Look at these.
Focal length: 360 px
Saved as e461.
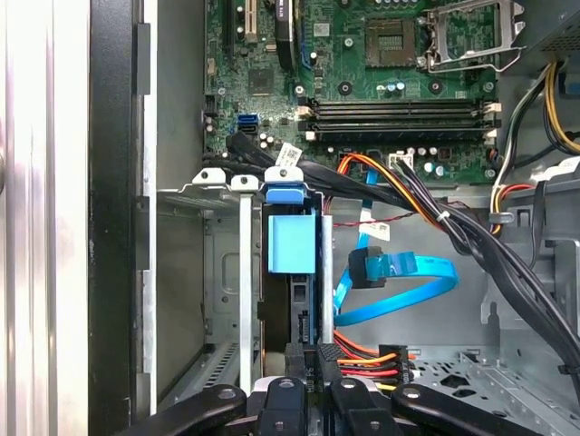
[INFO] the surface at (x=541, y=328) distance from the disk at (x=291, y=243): 14.3 centimetres
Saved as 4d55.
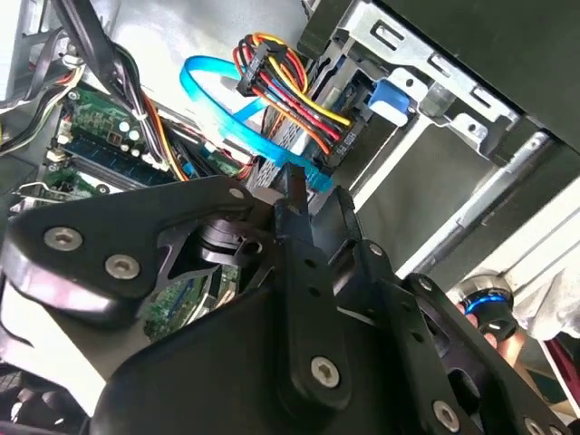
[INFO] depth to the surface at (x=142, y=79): 29.2 centimetres
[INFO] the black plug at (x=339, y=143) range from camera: 15.6 centimetres
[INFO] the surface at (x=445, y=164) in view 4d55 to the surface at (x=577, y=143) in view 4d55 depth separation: 8.0 centimetres
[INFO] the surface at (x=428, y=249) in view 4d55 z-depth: 17.8 centimetres
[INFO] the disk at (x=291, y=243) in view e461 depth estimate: 16.2 centimetres
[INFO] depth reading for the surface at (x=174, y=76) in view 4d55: 29.0 centimetres
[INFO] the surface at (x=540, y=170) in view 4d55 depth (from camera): 14.9 centimetres
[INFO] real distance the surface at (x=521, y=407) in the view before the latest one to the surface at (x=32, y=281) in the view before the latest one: 40.4 centimetres
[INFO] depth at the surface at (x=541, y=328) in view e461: 18.8 centimetres
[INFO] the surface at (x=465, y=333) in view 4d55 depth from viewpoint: 10.1 centimetres
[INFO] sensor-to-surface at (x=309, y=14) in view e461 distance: 30.6 centimetres
